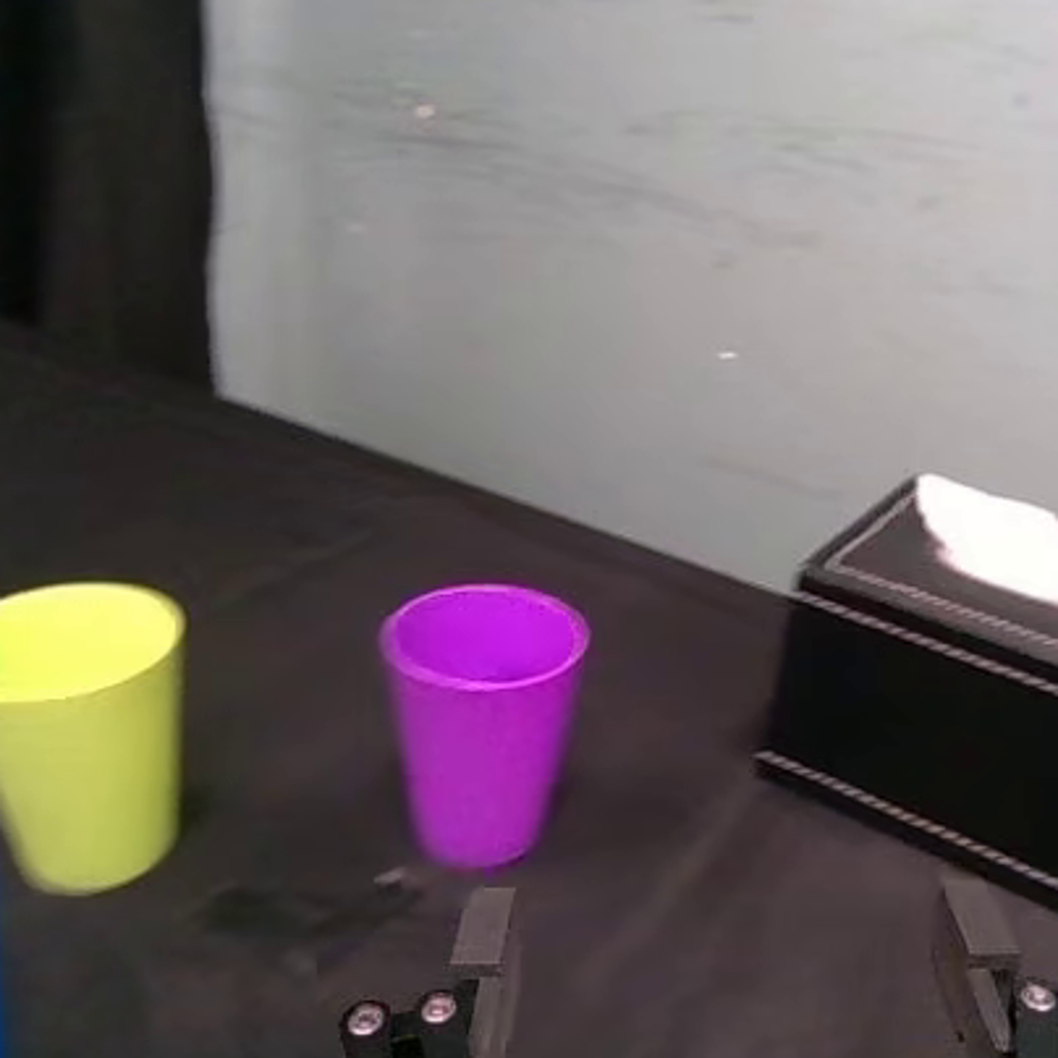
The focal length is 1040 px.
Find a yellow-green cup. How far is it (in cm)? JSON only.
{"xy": [66, 776], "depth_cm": 29.5}
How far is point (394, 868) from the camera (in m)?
0.350
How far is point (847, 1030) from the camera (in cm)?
31.3
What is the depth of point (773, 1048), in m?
0.304
